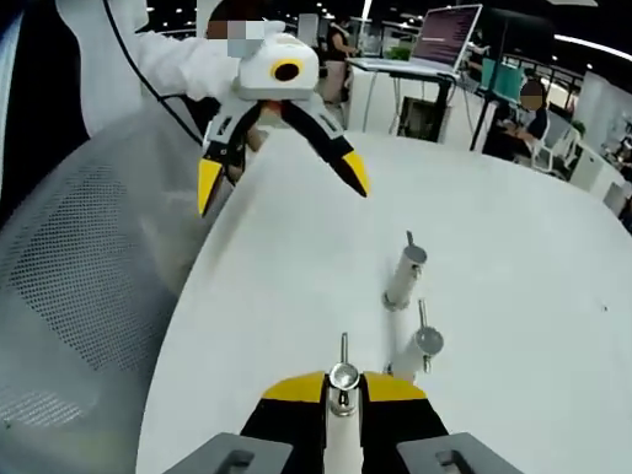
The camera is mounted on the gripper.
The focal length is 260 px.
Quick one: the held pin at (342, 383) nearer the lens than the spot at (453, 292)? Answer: yep
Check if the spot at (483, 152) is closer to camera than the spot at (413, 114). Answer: yep
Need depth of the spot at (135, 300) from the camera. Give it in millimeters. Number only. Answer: 216
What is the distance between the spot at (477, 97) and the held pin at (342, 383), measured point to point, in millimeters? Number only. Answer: 2189
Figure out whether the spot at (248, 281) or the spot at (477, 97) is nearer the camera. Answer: spot at (248, 281)
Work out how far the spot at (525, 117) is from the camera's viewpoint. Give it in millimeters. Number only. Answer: 1430
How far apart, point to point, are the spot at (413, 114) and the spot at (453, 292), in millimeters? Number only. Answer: 2403
